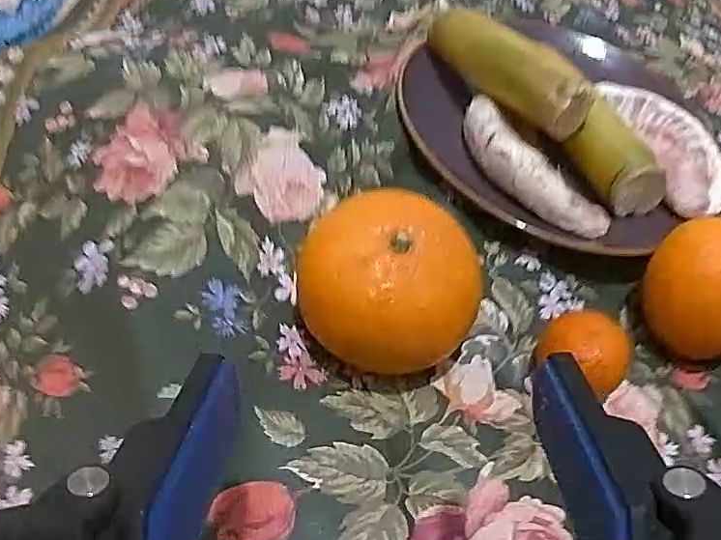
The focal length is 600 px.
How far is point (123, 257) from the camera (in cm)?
21.5
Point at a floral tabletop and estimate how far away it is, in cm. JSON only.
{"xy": [79, 191], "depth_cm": 24.6}
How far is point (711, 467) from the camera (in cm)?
19.9
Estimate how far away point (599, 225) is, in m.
0.264
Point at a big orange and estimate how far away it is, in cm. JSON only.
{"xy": [390, 279], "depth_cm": 19.0}
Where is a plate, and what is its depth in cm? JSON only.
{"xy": [437, 103], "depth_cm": 31.5}
